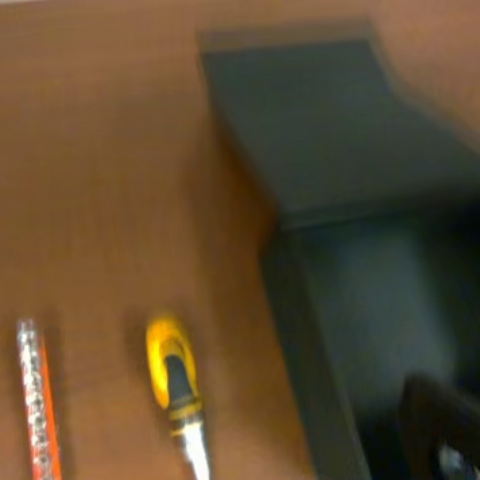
<question>Approach-axis distance from fingertips to the screwdriver at <169, 345>, please. Roughly is fine.</question>
<answer>0.18m.</answer>
<question>sideways move needed to align with the screwdriver at <169, 345>? Roughly is fine.</question>
<answer>Close to 0.02m to the left.</answer>
